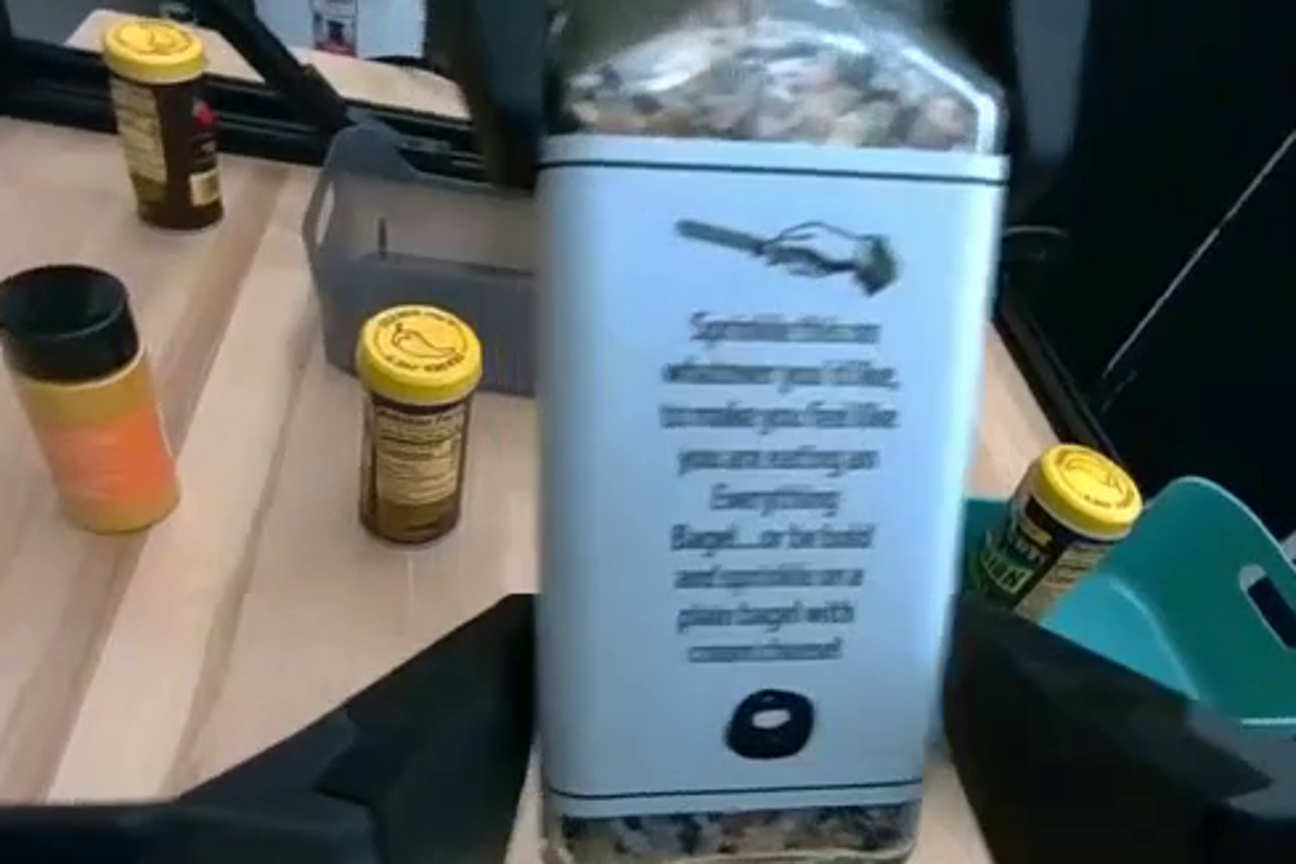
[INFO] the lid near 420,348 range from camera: 0.342 m
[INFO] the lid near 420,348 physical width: 0.048 m
